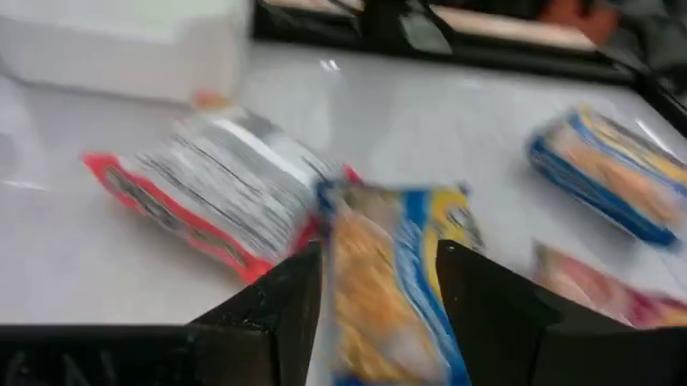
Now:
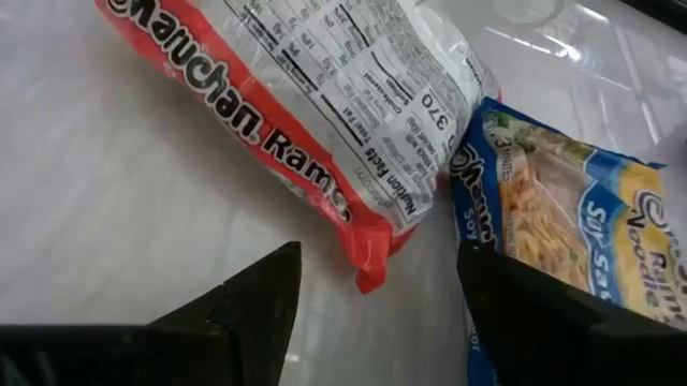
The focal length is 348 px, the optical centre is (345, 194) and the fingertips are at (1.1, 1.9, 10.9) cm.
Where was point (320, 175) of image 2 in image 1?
[223, 245]
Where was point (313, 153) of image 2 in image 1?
[218, 235]
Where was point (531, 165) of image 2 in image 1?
[358, 209]
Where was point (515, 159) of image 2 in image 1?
[344, 210]
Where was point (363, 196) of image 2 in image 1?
[250, 252]
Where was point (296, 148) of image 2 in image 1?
[207, 234]
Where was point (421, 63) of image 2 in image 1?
[268, 173]
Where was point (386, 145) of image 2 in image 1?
[255, 222]
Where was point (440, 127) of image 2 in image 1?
[286, 205]
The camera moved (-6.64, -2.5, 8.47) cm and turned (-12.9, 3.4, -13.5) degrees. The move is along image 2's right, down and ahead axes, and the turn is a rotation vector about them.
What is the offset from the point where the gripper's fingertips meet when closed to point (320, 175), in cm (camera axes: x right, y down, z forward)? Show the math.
Match in image 1: (223, 245)
Lens distortion: small
Corrected for the turn = (223, 245) rotated by (12.9, -3.4, 13.5) degrees = (200, 134)
Parallax in x = 200 - 320 = -120 px
Pixels from centre = 200 - 345 = -145 px
Depth = (focal length · move right - pixels from centre · move ahead) / parallax = (348 · (-6.64) - (-145) · 8.47) / (-120) = (-2310.72 - (-1228.15)) / (-120) = -1082.57 / (-120) = 9.0 cm
Right of the camera = (x - centre x) · depth / focal length = (320 - 345) · 9.0 / 348 = -0.6 cm
Down from the camera = (y - centre y) · depth / focal length = (175 - 194) · 9.0 / 348 = -0.5 cm
Offset = (right, down, depth) - fingertips = (-0.6, -0.5, 9.0) - (1.1, 1.9, 10.9) = (-1.7, -2.4, -1.9) cm
If I closed now, would that point be between the fingertips? no
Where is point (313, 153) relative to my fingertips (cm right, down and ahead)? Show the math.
Match in image 1: (218, 235)
Lens distortion: small
Corrected for the turn = (218, 235) rotated by (12.9, -3.4, 13.5) degrees = (196, 123)
Parallax in x = 196 - 313 = -117 px
Pixels from centre = 196 - 345 = -149 px
Depth = (focal length · move right - pixels from centre · move ahead) / parallax = (348 · (-6.64) - (-149) · 8.47) / (-117) = (-2310.72 - (-1262.03)) / (-117) = -1048.69 / (-117) = 9.0 cm
Right of the camera = (x - centre x) · depth / focal length = (313 - 345) · 9.0 / 348 = -0.8 cm
Down from the camera = (y - centre y) · depth / focal length = (153 - 194) · 9.0 / 348 = -1.1 cm
Offset = (right, down, depth) - fingertips = (-0.8, -1.1, 9.0) - (1.1, 1.9, 10.9) = (-1.9, -3.0, -1.9) cm
If I closed now, would that point be between the fingertips? no
